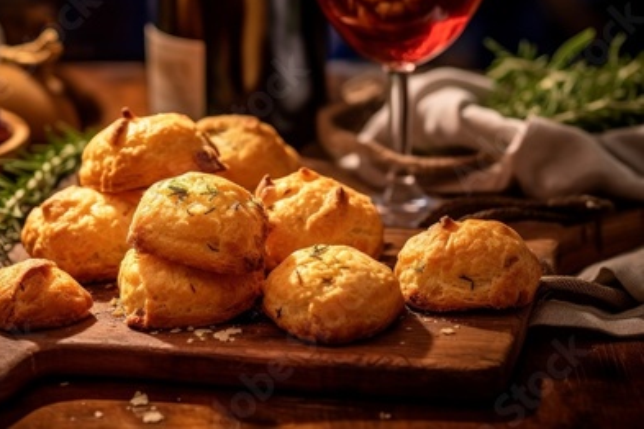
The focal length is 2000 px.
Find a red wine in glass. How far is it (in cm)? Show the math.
Location: (400, 5)
Edges: (320, 4), (477, 7)
Apparent span = √((477 − 320)² + (7 − 4)²) = 157 px
Real span ≈ 7.6 cm
Depth = focal length × real span ÷ apparent span = 2000 × 7.6 ÷ 157 = 96.8 cm
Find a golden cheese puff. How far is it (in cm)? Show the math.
Location: (467, 267)
Edges: (395, 266), (541, 267)
Apparent span = √((541 − 395)² + (267 − 266)²) = 146 px
Real span ≈ 6.0 cm
Depth = focal length × real span ÷ apparent span = 2000 × 6.0 ÷ 146 = 82.2 cm
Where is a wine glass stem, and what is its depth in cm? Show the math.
Location: (402, 179)
Edges: (397, 72), (405, 226)
Apparent span = √((405 − 397)² + (226 − 72)²) = 154 px
Real span ≈ 7.8 cm
Depth = focal length × real span ÷ apparent span = 2000 × 7.8 ÷ 154 = 101.3 cm
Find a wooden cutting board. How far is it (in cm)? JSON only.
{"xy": [205, 354], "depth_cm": 79.4}
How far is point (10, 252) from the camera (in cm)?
90.5
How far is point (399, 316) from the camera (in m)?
0.820
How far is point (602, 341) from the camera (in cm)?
84.0
